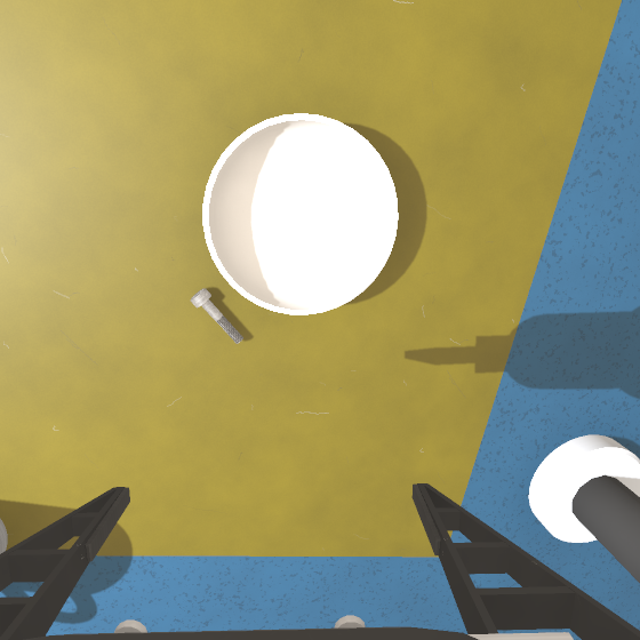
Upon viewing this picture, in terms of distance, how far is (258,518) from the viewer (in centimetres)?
32.6

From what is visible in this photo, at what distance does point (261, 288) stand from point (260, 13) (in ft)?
0.46

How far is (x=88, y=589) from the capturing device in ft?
1.05

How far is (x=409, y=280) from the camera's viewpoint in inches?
11.41

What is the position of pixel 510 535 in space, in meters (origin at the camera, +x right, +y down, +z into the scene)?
(0.159, 0.180, 0.376)

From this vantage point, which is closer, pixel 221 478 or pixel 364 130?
pixel 364 130

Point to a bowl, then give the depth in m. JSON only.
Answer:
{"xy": [300, 214], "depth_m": 0.261}

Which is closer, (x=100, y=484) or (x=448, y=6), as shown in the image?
(x=448, y=6)

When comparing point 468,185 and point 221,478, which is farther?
point 221,478

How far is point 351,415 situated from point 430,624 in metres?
0.23

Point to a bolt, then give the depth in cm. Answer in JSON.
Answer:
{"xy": [215, 313], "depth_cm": 26.6}

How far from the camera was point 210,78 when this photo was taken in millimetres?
235

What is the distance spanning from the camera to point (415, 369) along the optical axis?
0.31m

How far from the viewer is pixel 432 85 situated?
0.26 meters

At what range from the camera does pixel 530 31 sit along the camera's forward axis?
0.26 m

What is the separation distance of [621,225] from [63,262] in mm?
352

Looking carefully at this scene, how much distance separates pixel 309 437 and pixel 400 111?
0.704 ft

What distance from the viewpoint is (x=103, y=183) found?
0.793 ft

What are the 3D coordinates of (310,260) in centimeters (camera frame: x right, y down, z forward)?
(-0.6, -3.6, 27.0)
